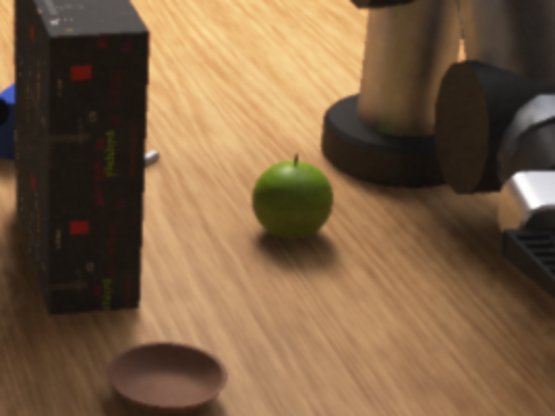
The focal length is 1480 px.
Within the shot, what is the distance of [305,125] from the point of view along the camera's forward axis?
4.392 ft

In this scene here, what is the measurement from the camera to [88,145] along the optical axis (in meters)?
0.960

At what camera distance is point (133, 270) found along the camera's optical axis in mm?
1012

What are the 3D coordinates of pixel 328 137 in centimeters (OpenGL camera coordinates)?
(4.1, 5.9, -125.8)

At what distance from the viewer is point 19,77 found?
1.076m

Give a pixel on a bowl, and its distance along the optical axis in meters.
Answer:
(166, 377), 0.945 meters

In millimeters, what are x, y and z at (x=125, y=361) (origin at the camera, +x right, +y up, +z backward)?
(-97, -98, -940)

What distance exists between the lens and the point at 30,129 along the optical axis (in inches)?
40.89

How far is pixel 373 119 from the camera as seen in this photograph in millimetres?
1246

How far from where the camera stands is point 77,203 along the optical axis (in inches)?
38.46

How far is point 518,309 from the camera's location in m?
1.069
